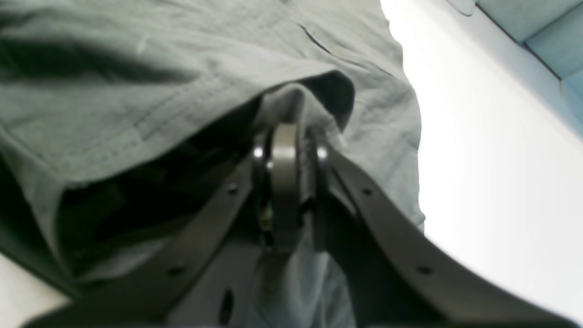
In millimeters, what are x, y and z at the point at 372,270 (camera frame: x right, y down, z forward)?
(18, 25, 67)

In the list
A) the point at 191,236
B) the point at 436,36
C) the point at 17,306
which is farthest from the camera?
the point at 436,36

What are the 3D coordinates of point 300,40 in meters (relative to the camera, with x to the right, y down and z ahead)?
(0.008, -0.111, 0.268)

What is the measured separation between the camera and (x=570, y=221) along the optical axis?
14.45 inches

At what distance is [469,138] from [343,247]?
1.043ft

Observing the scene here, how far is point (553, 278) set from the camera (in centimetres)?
31.1

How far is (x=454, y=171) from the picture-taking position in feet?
0.992

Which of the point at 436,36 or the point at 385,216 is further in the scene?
the point at 436,36

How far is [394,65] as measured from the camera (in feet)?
1.021

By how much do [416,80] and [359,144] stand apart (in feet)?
0.440

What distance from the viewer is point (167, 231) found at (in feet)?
0.451

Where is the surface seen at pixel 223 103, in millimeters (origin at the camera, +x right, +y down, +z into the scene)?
(-26, -23, 115)

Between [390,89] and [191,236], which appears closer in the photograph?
[191,236]

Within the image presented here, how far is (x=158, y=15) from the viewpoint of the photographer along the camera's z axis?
21.7 cm

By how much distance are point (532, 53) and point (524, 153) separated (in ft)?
0.826

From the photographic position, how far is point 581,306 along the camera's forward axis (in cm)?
31.6

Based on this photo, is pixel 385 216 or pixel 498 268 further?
pixel 498 268

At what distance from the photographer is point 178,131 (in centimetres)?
11.3

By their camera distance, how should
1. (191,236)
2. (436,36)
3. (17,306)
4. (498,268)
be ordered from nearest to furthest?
(191,236)
(17,306)
(498,268)
(436,36)

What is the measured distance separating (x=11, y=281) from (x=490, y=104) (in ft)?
1.573

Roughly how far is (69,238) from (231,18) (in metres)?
0.197

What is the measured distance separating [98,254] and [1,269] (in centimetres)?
4.9

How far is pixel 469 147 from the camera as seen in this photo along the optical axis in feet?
1.076
